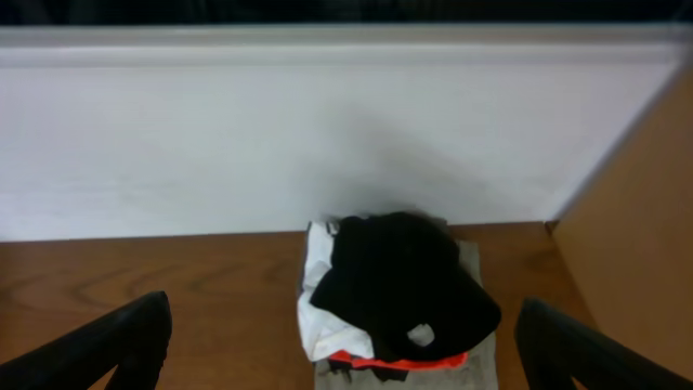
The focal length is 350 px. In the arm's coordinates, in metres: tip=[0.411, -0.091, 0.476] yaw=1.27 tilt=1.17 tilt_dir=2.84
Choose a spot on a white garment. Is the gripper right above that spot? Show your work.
White garment: at (330, 335)
Spot straight below the gripper: below the image
Offset right in the image ≈ -0.019 m
Offset up in the image ≈ 0.136 m
Image right, in the arm's axes = (cos(yaw), sin(yaw)) = (cos(1.27), sin(1.27)) = (0.296, 0.955)
Image up, in the arm's axes = (-sin(yaw), cos(yaw)) = (-0.955, 0.296)
Move = offset right * image right + offset up * image up = -0.019 * (0.296, 0.955) + 0.136 * (-0.955, 0.296) = (-0.136, 0.022) m
Target = tip + move = (0.411, -0.091) + (-0.136, 0.022) = (0.275, -0.069) m
Distance to move = sqrt((-0.136)^2 + 0.022^2) = 0.138 m
Lined up (within 0.02 m)? 0.138 >= 0.02, so no
